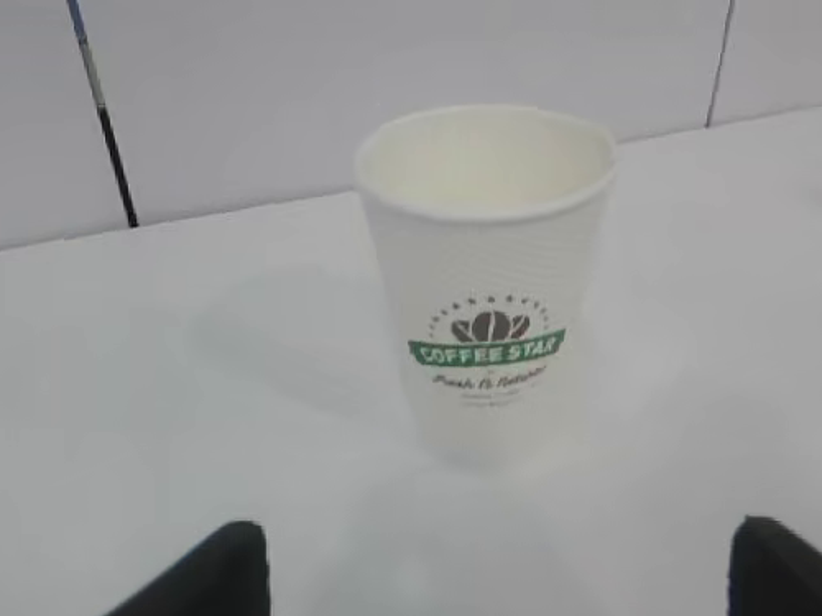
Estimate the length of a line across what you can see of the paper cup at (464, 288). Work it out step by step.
True span ≈ 12.8 cm
Edges: (439, 448), (494, 106)
Span in the image = sqrt((494 - 439)^2 + (448 - 106)^2) = 346 px
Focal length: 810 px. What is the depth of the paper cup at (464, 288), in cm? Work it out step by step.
Depth = focal length * true span / span in the image = 810 * 12.8 / 346 = 30.0 cm
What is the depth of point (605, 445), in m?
0.323
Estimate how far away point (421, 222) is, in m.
0.234
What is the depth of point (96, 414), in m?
0.332
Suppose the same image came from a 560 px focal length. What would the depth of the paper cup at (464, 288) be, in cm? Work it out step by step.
Depth = focal length * true span / span in the image = 560 * 12.8 / 346 = 20.7 cm
